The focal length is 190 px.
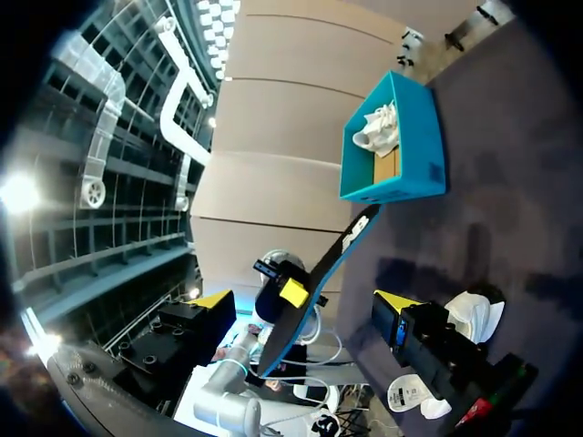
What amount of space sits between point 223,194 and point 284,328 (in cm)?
159.7

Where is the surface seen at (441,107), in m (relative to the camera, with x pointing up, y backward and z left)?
(0.293, -0.324, -0.345)

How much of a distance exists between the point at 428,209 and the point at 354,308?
53.3 cm

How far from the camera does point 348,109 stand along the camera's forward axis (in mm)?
1680

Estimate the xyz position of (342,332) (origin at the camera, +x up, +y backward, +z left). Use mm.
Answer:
(-528, -811, -187)

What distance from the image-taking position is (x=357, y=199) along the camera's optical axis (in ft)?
2.053

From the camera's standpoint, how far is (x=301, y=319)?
7.00 inches

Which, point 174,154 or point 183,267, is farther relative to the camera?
point 183,267

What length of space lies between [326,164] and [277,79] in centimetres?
103.8

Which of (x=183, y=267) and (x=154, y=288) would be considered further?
(x=183, y=267)

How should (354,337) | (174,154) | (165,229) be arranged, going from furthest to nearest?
1. (165,229)
2. (174,154)
3. (354,337)

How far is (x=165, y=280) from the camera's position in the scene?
15.110ft

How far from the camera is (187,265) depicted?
575.1 centimetres

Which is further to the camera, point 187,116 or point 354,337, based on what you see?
point 187,116

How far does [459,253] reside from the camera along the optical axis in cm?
29.1

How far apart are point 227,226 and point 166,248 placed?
5032mm

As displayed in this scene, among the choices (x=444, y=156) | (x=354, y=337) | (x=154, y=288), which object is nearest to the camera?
(x=444, y=156)

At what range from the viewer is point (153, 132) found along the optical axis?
10.520ft

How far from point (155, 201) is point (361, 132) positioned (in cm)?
560.9

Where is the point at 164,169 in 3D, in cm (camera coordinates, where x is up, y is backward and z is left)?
(152.1, -416.7, 391.8)

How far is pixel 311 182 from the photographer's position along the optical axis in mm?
1801

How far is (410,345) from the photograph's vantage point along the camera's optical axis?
6.1 cm

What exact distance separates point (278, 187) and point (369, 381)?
159.7cm
